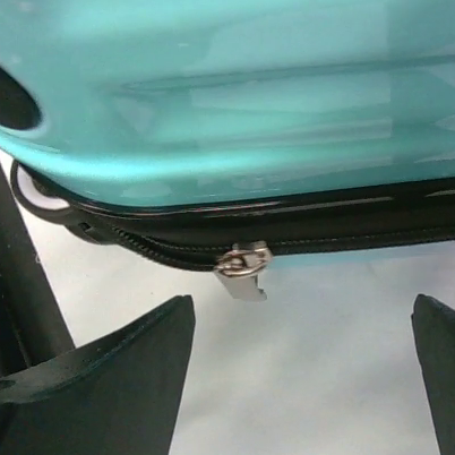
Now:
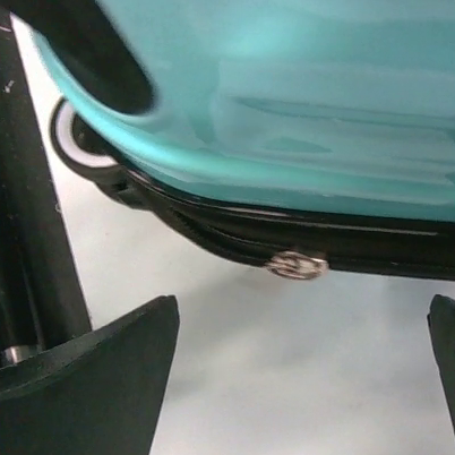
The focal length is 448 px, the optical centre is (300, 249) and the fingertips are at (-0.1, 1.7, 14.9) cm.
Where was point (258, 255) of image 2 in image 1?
[208, 260]
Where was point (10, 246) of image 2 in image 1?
out of view
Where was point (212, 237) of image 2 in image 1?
[159, 249]
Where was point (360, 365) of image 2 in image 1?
[360, 361]
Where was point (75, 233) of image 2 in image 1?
[57, 282]
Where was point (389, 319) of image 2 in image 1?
[381, 311]
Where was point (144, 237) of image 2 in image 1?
[122, 271]
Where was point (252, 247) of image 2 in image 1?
[199, 253]
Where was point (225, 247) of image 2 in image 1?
[175, 257]
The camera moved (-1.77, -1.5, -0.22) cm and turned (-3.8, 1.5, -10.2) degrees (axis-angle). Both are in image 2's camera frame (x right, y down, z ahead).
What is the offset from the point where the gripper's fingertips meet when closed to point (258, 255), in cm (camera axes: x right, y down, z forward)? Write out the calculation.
Match in image 1: (208, 260)
Lens distortion: small
Without the rotation = (208, 260) rotated by (3.8, -1.5, 10.2) degrees = (198, 213)
Disparity in x = 198 - 258 = -60 px
Pixels from centre = 198 - 300 = -102 px
Depth = (focal length · move right - pixels from centre · move ahead) / disparity = (448 · (-1.77) - (-102) · (-0.22)) / (-60) = (-792.96 - 22.44) / (-60) = -815.4 / (-60) = 13.6 cm
Right of the camera = (x - centre x) · depth / focal length = (258 - 300) · 13.6 / 448 = -1.3 cm
Down from the camera = (y - centre y) · depth / focal length = (255 - 249) · 13.6 / 448 = 0.2 cm
Offset = (right, down, depth) - fingertips = (-1.3, 0.2, 13.6) - (-0.1, 1.7, 14.9) = (-1.2, -1.5, -1.3) cm
If I closed now, would that point be between the fingertips? no
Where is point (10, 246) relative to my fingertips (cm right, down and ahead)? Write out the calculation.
Match in image 1: out of view, so can't triangulate
Depth ≈ 26.4 cm
Right of the camera = (x - centre x) · depth / focal length = (10 - 300) · 26.4 / 448 = -17.1 cm
Down from the camera = (y - centre y) · depth / focal length = (246 - 249) · 26.4 / 448 = -0.2 cm
Offset = (right, down, depth) - fingertips = (-17.1, -0.2, 26.4) - (-0.1, 1.7, 14.9) = (-17.0, -1.9, 11.5) cm
If I closed now, would that point be between the fingertips? no
